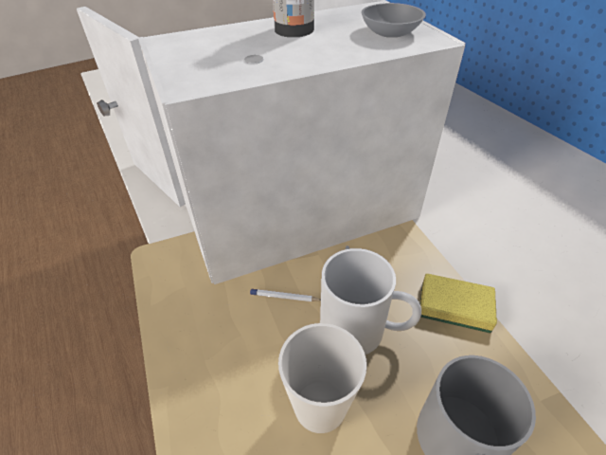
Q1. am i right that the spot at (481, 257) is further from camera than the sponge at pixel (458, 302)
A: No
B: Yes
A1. B

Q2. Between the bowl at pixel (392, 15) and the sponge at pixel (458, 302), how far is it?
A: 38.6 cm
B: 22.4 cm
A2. A

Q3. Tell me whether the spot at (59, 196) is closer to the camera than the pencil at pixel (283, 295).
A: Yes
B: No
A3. B

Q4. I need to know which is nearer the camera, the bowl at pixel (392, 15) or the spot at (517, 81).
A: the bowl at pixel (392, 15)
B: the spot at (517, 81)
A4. A

